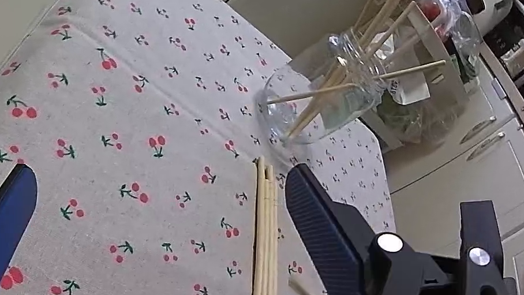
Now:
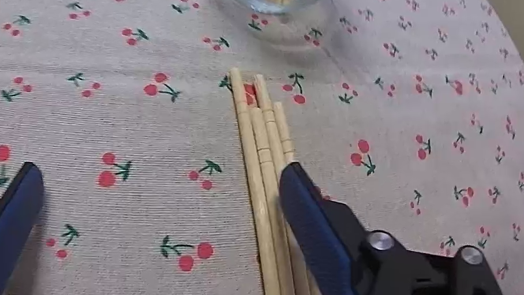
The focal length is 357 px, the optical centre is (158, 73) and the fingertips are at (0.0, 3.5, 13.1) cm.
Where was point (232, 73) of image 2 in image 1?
[261, 158]
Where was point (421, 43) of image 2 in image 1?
[340, 193]
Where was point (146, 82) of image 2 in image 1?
[225, 142]
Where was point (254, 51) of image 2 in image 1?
[268, 153]
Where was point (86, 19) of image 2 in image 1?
[204, 90]
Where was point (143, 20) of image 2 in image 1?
[228, 108]
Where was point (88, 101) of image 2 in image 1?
[202, 137]
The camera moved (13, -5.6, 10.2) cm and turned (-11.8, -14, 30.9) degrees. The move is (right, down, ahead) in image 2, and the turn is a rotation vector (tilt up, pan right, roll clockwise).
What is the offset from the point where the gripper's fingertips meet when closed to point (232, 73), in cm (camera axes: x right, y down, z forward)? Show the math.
In image 1: (261, 158)
Lens distortion: too large to triangulate
Depth ~ 16.3 cm
Right of the camera = (x - centre x) * depth / focal length = (232 - 158) * 16.3 / 357 = 3.4 cm
Down from the camera = (y - centre y) * depth / focal length = (73 - 73) * 16.3 / 357 = 0.0 cm
From the fingertips = (right, down, depth) - fingertips = (3.4, 0.0, 16.3) - (0.0, 3.5, 13.1) = (3.4, -3.5, 3.2) cm
Between the fingers? no
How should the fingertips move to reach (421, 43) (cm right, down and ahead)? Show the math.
In image 1: (340, 193)
Lens distortion: too large to triangulate
Depth ~ 19.6 cm
Right of the camera ~ 18.1 cm
Down from the camera ~ -2.1 cm
From the fingertips = (right, down, depth) - fingertips = (18.1, -2.1, 19.6) - (0.0, 3.5, 13.1) = (18.1, -5.6, 6.5) cm
Between the fingers? no
